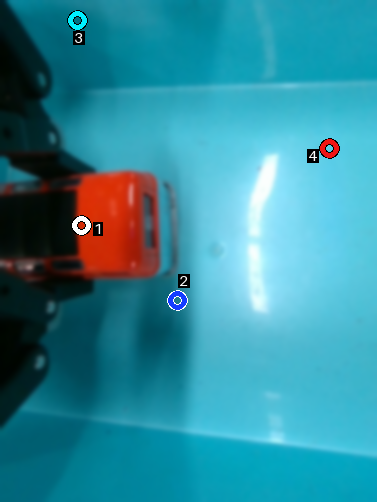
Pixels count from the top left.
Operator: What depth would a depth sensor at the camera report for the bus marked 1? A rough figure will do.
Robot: about 13 cm
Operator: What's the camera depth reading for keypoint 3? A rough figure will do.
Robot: about 16 cm
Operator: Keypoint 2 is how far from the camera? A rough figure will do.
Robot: about 19 cm
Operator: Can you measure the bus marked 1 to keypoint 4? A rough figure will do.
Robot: about 15 cm
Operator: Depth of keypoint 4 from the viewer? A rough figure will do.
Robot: about 18 cm
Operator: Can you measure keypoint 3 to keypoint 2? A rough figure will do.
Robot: about 16 cm
